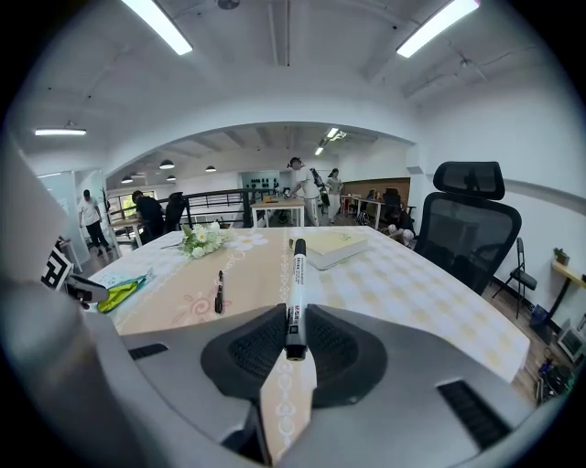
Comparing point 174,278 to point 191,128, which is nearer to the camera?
point 174,278

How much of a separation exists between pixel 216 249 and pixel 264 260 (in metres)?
0.206

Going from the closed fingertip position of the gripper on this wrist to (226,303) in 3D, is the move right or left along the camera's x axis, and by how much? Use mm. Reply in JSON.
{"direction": "left", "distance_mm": 125}

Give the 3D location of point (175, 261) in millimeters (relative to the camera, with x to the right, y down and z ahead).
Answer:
(-397, 82, 364)

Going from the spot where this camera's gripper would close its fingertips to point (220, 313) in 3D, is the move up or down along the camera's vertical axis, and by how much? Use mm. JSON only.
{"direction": "down", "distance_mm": 81}

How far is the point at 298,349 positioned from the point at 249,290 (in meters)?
0.207

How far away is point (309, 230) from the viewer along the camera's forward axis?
666mm

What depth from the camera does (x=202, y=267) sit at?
346 millimetres

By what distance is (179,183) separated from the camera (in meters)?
4.451

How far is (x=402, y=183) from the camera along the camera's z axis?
2960mm

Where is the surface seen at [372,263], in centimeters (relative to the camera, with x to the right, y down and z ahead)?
(21.7, 7.7, 36.1)

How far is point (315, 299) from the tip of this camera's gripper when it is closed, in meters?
0.162

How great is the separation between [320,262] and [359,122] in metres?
3.126

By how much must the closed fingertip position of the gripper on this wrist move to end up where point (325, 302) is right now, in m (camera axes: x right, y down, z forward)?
(0.061, 0.068, 0.132)

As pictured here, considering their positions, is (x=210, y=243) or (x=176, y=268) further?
(x=210, y=243)

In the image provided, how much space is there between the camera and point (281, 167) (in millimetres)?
4807

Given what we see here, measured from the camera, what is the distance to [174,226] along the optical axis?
68.65 inches

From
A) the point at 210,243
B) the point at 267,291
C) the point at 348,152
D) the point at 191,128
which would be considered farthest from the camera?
the point at 348,152

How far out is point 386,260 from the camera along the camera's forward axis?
1.208ft

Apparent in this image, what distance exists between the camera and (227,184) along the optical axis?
477.3 cm

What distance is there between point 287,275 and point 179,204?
2.334 m

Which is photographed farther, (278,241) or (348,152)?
(348,152)

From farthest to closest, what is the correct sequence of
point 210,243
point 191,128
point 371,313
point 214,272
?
point 191,128 > point 210,243 > point 214,272 > point 371,313

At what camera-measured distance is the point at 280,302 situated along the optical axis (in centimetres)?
24.1

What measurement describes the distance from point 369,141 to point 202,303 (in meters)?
5.627

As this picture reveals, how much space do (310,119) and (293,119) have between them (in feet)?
1.050

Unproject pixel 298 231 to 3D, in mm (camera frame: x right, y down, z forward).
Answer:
(13, -25, 651)
